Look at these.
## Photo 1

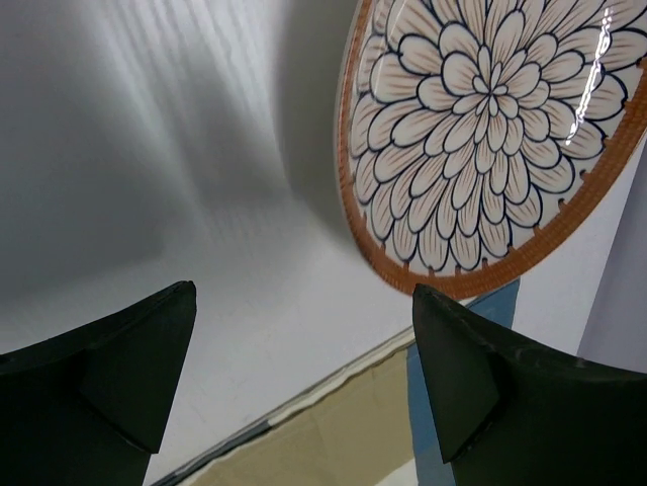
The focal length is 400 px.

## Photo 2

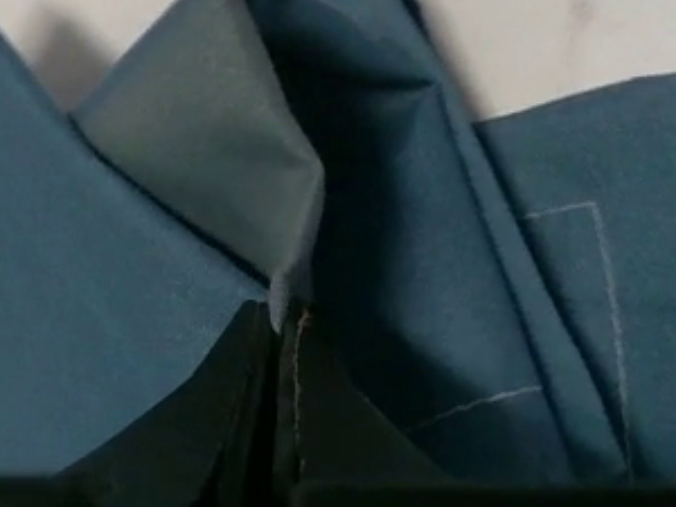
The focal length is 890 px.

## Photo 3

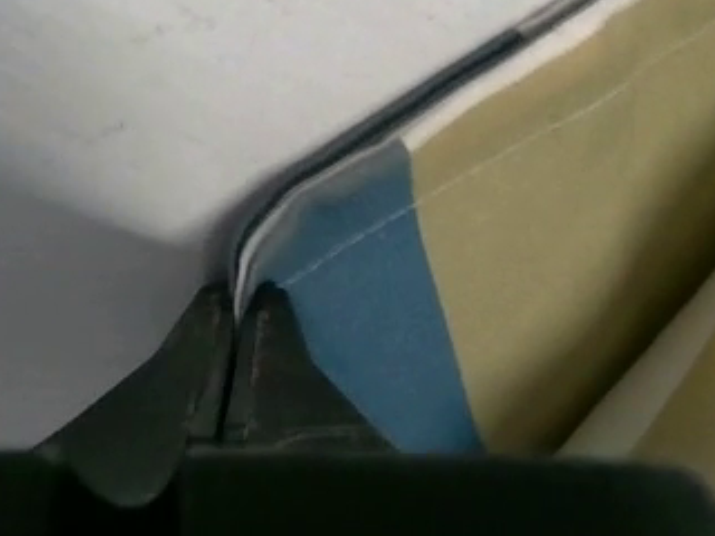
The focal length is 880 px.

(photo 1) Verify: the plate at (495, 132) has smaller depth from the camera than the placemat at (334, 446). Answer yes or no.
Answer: Yes.
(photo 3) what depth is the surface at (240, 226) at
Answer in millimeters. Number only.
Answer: 139
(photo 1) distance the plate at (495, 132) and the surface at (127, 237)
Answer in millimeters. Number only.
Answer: 186
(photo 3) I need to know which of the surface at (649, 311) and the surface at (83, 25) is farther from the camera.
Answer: surface at (649, 311)
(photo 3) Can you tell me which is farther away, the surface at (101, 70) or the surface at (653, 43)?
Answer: surface at (653, 43)
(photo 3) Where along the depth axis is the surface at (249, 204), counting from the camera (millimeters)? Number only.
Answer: 137
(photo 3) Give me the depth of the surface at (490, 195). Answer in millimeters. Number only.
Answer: 156
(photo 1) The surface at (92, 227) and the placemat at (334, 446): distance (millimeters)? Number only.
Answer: 242
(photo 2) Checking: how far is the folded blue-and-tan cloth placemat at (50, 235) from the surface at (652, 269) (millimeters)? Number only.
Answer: 122
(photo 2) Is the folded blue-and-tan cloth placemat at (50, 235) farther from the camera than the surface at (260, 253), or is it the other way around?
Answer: folded blue-and-tan cloth placemat at (50, 235)
